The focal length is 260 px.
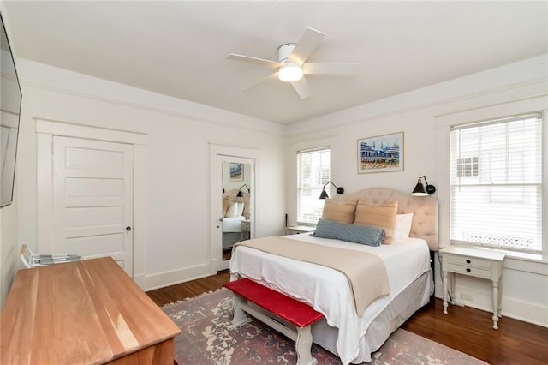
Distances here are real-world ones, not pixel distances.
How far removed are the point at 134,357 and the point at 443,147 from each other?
372 cm

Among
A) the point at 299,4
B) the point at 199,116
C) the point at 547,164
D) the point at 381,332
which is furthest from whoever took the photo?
the point at 199,116

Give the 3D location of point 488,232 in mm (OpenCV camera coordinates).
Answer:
(2465, 576, 3025)

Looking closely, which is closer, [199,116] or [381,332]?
[381,332]

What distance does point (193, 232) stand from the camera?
4.05 metres

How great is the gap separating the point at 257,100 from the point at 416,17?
2.34 meters

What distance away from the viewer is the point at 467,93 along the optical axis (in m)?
3.12

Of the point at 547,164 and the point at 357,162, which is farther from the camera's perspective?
the point at 357,162

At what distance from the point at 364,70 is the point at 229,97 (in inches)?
73.2

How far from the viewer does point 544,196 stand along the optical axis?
2.66m

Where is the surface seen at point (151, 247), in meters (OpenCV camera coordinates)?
(-1.69, 0.89, 3.62)

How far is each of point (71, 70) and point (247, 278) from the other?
3039 millimetres

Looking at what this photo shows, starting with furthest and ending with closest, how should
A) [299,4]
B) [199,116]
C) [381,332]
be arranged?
[199,116] > [381,332] > [299,4]

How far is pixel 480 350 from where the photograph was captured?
2.23 metres

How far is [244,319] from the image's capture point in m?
2.66

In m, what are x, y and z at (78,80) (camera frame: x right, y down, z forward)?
(-2.27, -1.19, 3.05)

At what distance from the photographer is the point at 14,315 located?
1.16 metres

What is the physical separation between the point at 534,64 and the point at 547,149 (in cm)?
89

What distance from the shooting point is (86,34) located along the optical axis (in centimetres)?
229

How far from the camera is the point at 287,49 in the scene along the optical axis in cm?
235

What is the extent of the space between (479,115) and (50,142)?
16.0ft

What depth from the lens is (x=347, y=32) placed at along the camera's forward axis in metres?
2.21

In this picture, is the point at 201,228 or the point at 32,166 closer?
the point at 32,166
